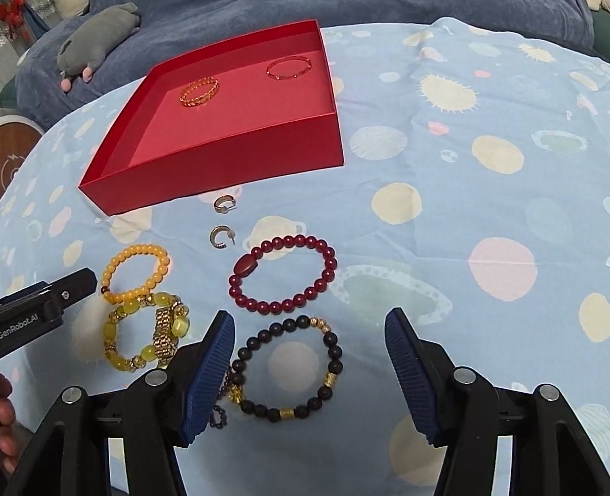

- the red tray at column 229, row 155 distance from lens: 0.22 metres.
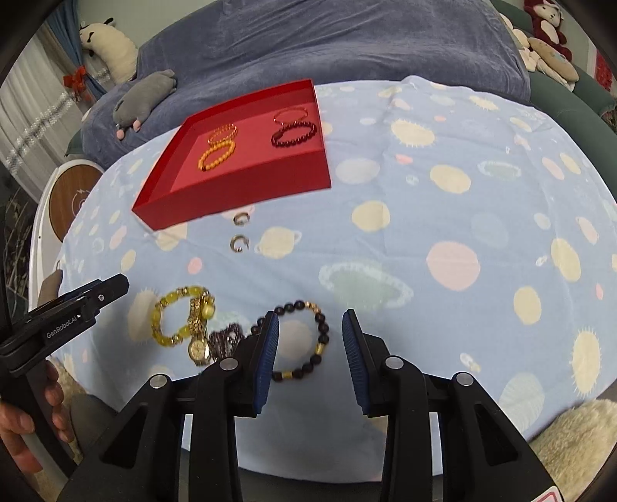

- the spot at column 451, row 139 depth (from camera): 0.24 metres.
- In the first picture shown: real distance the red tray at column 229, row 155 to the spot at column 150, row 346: 0.15 metres.
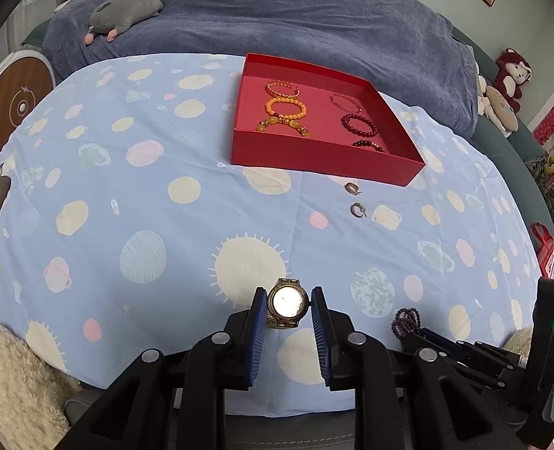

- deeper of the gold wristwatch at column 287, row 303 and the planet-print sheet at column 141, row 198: The planet-print sheet.
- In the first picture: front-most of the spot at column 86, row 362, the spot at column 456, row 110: The spot at column 86, row 362.
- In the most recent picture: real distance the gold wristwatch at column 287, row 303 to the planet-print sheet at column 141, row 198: 0.18 metres.
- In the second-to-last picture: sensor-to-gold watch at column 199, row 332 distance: 0.19 metres.
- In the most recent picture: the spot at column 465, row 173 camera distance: 0.39 metres.
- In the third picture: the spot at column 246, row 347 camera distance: 0.08 metres.
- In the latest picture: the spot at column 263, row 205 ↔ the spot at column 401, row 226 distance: 0.17 metres.
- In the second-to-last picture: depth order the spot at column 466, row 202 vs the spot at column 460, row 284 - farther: The spot at column 466, row 202.
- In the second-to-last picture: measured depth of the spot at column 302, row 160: 0.20 metres.
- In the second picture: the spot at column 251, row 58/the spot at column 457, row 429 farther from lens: The spot at column 251, row 58.
